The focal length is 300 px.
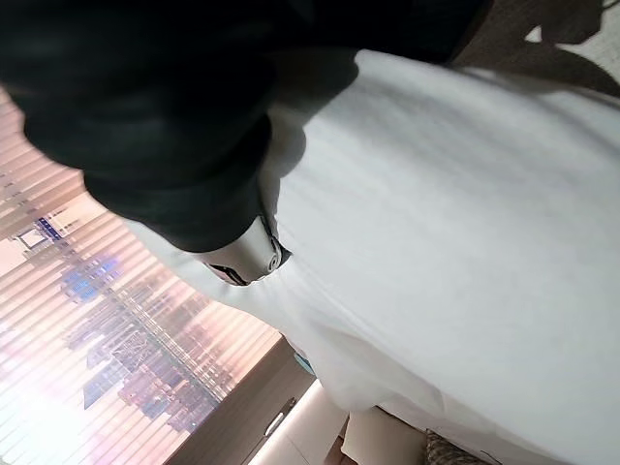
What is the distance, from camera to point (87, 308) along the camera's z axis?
1120 mm

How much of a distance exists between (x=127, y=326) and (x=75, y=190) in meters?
0.535

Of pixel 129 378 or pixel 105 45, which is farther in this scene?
pixel 129 378

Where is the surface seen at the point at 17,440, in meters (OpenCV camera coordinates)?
(-0.942, 0.656, 1.022)

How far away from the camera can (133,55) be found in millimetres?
83

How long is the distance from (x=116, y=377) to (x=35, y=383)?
0.248m

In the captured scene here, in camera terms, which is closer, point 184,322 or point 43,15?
point 43,15

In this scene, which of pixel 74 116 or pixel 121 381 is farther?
pixel 121 381

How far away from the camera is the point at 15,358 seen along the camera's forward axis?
3.368ft

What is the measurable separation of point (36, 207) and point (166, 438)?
39.13 inches

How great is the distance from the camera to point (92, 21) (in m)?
0.074

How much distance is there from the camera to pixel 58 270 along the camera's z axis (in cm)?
108.0

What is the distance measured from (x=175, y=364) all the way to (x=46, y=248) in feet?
2.096

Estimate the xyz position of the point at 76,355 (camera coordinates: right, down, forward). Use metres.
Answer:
(-0.788, 0.387, 1.103)

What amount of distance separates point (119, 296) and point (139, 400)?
16.31 inches

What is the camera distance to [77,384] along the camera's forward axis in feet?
3.619

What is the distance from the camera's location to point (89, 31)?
75 mm

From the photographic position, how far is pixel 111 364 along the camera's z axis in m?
1.156

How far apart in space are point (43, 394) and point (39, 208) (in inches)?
25.34

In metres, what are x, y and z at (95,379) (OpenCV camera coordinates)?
(-0.736, 0.486, 1.130)

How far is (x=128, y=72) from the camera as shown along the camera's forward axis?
85 millimetres
